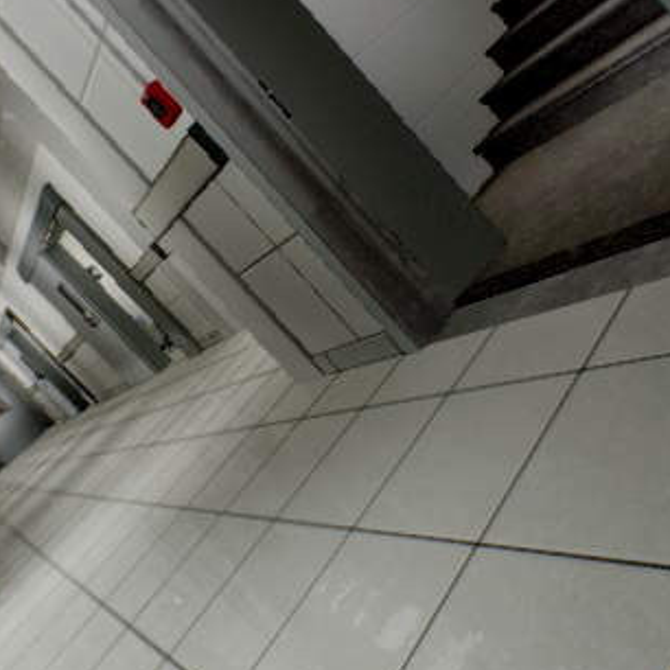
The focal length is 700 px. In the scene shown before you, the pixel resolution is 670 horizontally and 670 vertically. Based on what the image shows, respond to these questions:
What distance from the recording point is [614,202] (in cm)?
235

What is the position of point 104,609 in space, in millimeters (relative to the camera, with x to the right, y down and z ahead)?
(-939, 1094, 2866)

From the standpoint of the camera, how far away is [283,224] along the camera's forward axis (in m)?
2.58

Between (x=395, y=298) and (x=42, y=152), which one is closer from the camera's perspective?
(x=395, y=298)

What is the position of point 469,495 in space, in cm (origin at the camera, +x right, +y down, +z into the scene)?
(29, 35, 161)

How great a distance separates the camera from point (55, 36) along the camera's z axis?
2.62m

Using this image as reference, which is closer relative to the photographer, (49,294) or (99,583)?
(99,583)

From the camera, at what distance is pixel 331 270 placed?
8.39 ft

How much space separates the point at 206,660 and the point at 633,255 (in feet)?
5.16

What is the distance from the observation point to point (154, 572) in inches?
109

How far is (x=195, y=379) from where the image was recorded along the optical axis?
20.2 feet

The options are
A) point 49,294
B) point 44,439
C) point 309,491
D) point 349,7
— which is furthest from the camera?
point 44,439

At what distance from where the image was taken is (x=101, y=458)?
6514 mm

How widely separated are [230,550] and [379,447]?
648 mm

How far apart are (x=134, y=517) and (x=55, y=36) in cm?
241

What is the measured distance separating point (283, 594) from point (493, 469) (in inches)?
26.2

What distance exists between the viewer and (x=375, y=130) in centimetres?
263

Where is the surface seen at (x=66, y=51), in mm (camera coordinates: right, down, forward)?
(-1072, -1134, 2646)

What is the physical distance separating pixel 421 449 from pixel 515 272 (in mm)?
863

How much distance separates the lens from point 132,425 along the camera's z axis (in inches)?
267

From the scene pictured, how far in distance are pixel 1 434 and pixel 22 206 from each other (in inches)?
502

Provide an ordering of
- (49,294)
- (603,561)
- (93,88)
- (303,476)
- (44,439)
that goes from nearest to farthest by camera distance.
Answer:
(603,561) < (303,476) < (93,88) < (49,294) < (44,439)
